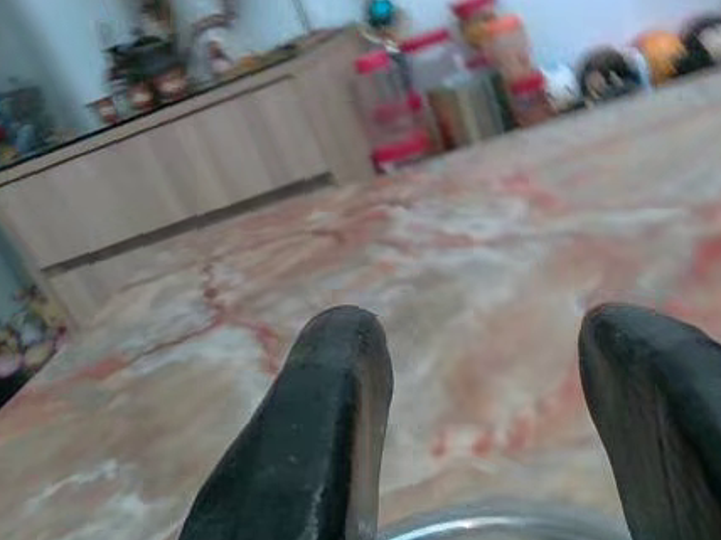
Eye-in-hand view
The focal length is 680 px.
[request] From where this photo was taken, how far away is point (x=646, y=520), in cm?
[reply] 7.9cm.
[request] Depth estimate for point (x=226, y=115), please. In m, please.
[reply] 1.036m.
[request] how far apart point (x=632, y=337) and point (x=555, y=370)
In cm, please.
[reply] 30.0cm.
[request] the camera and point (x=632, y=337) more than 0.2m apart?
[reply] No.
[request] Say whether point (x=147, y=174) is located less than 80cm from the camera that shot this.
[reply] No.
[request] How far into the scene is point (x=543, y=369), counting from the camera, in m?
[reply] 0.375m.
